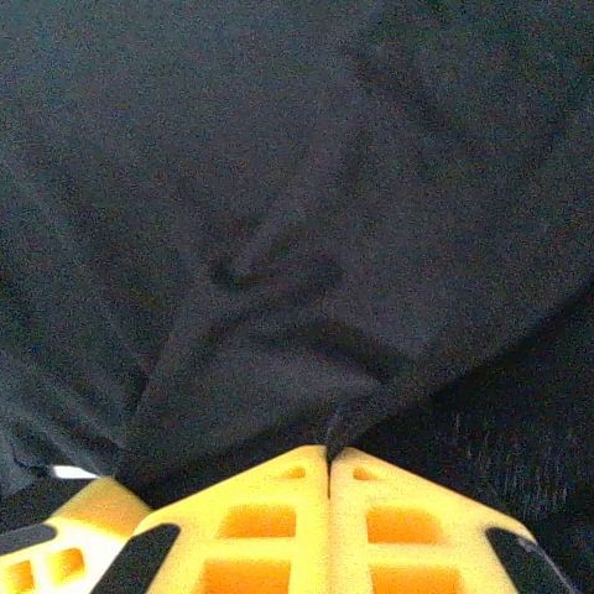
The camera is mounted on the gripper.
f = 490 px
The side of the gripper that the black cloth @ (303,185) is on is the left.
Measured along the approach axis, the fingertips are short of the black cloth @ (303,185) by 11.4 cm.
